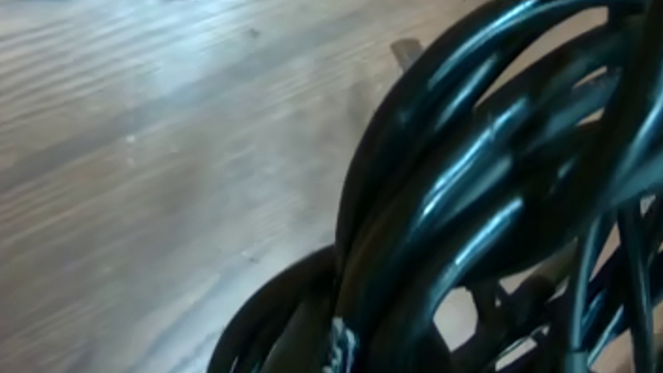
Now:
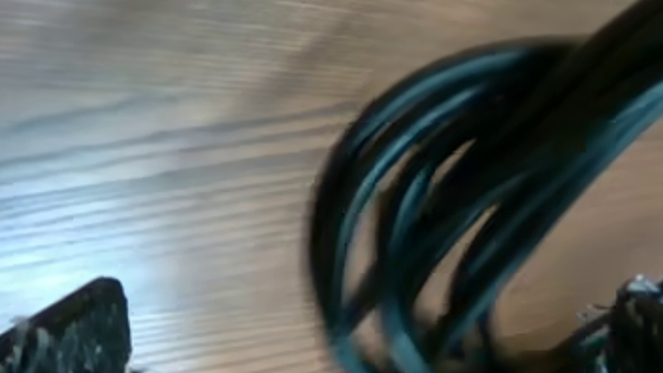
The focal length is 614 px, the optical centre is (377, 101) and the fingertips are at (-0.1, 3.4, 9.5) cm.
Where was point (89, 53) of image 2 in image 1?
[165, 265]
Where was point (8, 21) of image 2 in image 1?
[94, 277]
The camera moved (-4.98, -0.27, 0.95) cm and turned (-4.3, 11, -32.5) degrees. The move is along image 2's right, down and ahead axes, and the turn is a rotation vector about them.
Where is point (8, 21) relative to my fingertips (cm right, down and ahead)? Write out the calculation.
Match in image 1: (94, 277)
Lens distortion: small
With the camera's turn undone = (94, 277) rotated by (4.3, -11, 32.5) degrees = (-102, 15)
Shift in x = -102 - 8 = -110 px
Pixels from centre = -102 - 377 = -479 px
Depth = (focal length * move right - pixels from centre * move ahead) / shift = (614 * (-4.98) - (-479) * 0.95) / (-110) = (-3057.72 - (-455.05)) / (-110) = -2602.67 / (-110) = 23.7 cm
Right of the camera = (x - centre x) * depth / focal length = (8 - 377) * 23.7 / 614 = -14.2 cm
Down from the camera = (y - centre y) * depth / focal length = (21 - 101) * 23.7 / 614 = -3.1 cm
Offset = (right, down, depth) - fingertips = (-14.2, -3.1, 23.7) - (-0.1, 3.4, 9.5) = (-14.1, -6.5, 14.2) cm
Between the fingers? no
